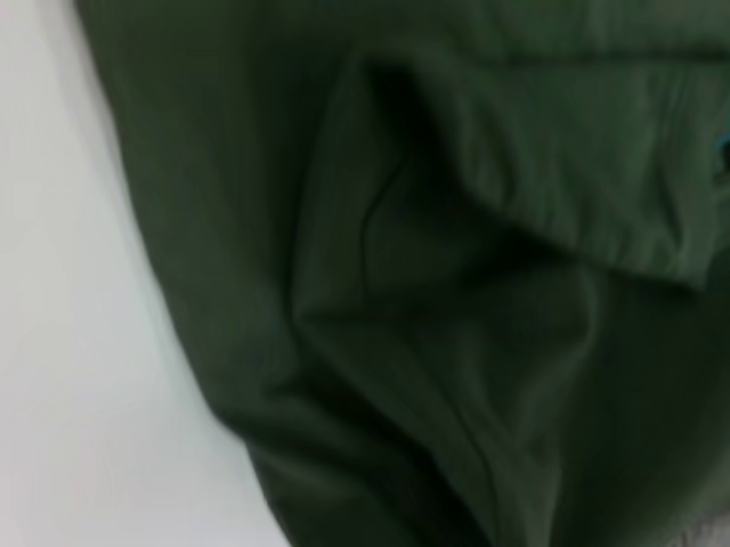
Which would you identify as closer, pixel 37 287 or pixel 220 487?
pixel 37 287

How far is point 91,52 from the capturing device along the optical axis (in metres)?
0.188

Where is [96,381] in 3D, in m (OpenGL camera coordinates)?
(-0.075, -0.029, -0.200)

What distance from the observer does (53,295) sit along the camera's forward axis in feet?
0.625

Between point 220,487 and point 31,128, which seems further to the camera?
point 220,487

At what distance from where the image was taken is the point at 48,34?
0.182 metres

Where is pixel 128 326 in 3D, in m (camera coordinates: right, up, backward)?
(-0.067, -0.014, -0.203)

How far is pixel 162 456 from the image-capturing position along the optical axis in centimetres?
21.4

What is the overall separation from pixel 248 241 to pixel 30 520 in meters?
0.100

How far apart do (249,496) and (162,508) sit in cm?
2.9

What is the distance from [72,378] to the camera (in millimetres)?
196

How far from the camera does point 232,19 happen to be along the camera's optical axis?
21.0 centimetres

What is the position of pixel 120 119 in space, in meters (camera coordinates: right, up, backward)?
(-0.066, 0.044, -0.195)

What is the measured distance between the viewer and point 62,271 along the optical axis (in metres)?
0.191

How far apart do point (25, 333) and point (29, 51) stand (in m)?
0.073

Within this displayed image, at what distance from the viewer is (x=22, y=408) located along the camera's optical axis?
190 mm

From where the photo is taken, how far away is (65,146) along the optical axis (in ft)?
0.614

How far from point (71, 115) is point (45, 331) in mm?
59

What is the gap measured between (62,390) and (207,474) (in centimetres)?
5.4

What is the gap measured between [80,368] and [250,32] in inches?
4.39
